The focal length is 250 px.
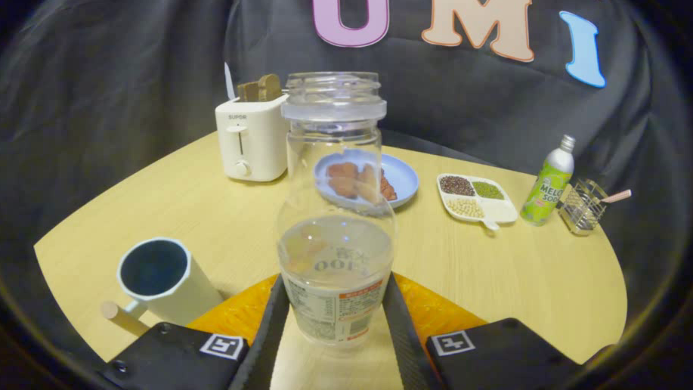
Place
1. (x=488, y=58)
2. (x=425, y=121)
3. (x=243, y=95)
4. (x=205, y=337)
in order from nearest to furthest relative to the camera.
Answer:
(x=205, y=337) → (x=243, y=95) → (x=488, y=58) → (x=425, y=121)

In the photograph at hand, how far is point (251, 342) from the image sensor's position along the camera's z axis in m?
0.077

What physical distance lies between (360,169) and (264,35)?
869mm

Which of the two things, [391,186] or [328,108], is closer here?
[328,108]

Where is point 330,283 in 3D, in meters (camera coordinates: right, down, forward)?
(-0.007, 0.044, 0.101)

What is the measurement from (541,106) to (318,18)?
2.395ft

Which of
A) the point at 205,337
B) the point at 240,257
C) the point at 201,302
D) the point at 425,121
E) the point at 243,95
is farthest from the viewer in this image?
the point at 425,121

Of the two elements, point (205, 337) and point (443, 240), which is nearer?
point (205, 337)

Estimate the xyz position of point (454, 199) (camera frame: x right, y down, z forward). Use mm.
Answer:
(206, 11, 442)

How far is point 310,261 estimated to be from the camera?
0.101 meters

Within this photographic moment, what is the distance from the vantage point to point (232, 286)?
0.922ft

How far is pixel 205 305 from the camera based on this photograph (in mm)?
177

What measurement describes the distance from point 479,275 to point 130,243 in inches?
22.82

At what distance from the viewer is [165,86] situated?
1.940ft

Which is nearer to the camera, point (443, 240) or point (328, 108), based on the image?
point (328, 108)

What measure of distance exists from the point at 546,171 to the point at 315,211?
43.5cm

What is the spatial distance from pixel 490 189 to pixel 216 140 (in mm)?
752

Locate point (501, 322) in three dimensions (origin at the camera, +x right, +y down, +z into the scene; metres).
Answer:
(0.064, 0.061, 0.073)

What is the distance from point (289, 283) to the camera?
0.111 metres

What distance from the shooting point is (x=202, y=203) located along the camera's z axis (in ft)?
1.379

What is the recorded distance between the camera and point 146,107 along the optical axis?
22.21 inches

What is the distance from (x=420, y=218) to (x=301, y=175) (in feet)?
1.143

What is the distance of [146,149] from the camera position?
2.067 ft
